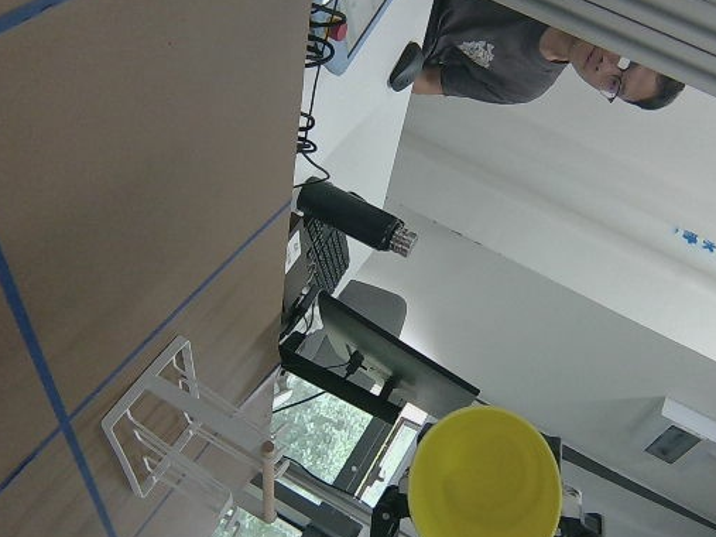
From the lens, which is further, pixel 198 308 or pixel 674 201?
pixel 674 201

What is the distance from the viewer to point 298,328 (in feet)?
5.216

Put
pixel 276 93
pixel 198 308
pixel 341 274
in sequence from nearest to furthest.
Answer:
1. pixel 276 93
2. pixel 198 308
3. pixel 341 274

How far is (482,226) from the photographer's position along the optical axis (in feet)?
8.355

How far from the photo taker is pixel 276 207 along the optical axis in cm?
86.0

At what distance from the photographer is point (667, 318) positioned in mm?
2365

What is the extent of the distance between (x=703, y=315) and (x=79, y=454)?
91.14 inches

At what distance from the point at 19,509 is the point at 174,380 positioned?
22.1 centimetres

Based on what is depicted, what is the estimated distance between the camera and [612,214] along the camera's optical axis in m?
2.532

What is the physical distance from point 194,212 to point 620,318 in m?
2.057

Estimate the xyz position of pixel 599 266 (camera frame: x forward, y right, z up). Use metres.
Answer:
(2.485, 0.930, 0.008)

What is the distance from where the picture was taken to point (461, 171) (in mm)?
2707

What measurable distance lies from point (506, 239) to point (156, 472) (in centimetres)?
186.7

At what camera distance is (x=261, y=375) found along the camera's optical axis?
1.150m

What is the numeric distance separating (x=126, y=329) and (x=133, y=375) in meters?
0.080

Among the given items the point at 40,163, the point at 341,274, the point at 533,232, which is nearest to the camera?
the point at 40,163

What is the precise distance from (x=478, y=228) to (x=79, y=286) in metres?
2.105

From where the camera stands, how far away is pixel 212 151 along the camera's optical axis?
653 millimetres

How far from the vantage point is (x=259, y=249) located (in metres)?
0.878

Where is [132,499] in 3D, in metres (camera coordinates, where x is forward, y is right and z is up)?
(0.886, -0.300, -0.307)

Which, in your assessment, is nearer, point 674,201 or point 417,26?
point 417,26

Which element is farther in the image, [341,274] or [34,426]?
[341,274]

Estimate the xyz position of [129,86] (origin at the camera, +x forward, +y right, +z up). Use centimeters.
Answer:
(50.0, -17.0, 13.5)
